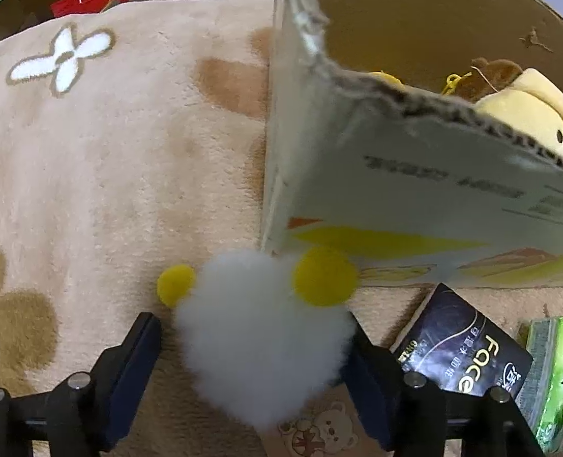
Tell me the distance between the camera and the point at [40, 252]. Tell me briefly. Roughly 12.0cm from the viewpoint.
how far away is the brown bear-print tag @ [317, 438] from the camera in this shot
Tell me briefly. Around 10.8cm.
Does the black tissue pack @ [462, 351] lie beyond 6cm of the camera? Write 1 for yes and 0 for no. 1
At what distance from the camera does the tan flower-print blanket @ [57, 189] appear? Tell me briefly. 13.3cm, roughly.
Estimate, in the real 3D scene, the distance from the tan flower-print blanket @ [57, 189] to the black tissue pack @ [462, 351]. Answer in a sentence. My estimate is 20.5cm.
